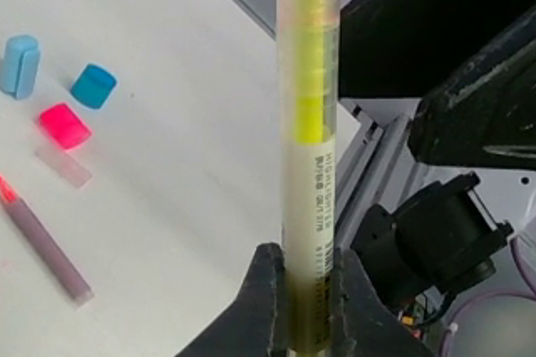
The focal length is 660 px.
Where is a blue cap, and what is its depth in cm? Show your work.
Position in the image: (94, 84)
Edge pixels: (82, 103), (105, 68)
Size in the image = √((105 - 82)² + (103 - 68)²) = 42 px
Real size ≈ 3.4 cm
Distance = focal length × real size / size in the image = 660 × 3.4 / 42 = 53.4 cm
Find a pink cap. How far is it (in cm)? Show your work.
Position in the image: (64, 126)
Edge pixels: (47, 109), (81, 143)
Size in the image = √((81 - 47)² + (143 - 109)²) = 48 px
Real size ≈ 3.5 cm
Distance = focal length × real size / size in the image = 660 × 3.5 / 48 = 48.1 cm
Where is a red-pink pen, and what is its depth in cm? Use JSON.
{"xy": [15, 208], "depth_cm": 42.3}
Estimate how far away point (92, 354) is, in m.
0.41
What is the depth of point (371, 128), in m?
0.83
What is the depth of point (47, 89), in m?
0.50
